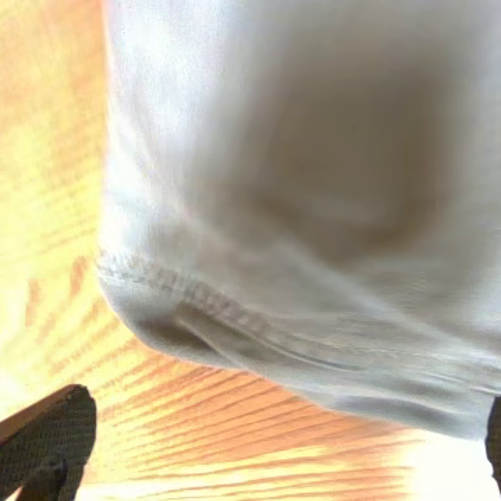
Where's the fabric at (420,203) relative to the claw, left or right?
Right
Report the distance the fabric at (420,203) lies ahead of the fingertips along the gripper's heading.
3.0 in
